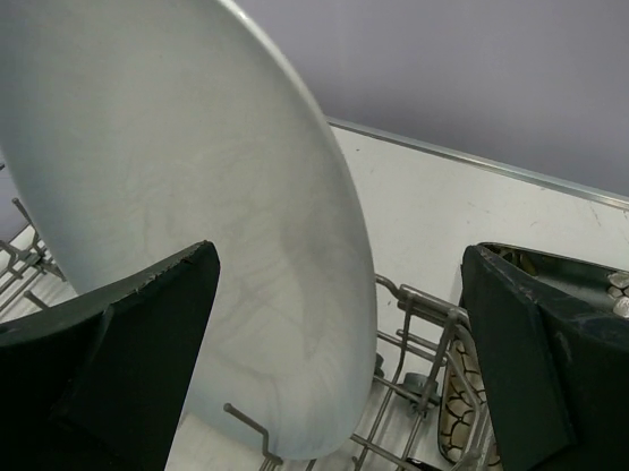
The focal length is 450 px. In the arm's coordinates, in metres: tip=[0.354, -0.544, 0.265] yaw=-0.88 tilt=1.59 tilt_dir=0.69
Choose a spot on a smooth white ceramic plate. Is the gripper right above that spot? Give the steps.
Smooth white ceramic plate: at (162, 130)
Where the gripper would land: (362, 436)
Offset right in the image ≈ -0.072 m
Offset up in the image ≈ 0.054 m
Image right, in the arm's axes = (cos(yaw), sin(yaw)) = (cos(-0.88), sin(-0.88)) = (0.637, -0.771)
Image up, in the arm's axes = (-sin(yaw), cos(yaw)) = (0.771, 0.637)
Move = offset right × image right + offset up × image up = -0.072 × (0.637, -0.771) + 0.054 × (0.771, 0.637) = (-0.004, 0.090) m
Goal = tip + move = (0.354, -0.544) + (-0.004, 0.090) = (0.350, -0.454) m
Length of the move = √((-0.004)² + 0.090²) = 0.090 m
Lined up (within 0.02 m)? 0.090 ≥ 0.02, so no
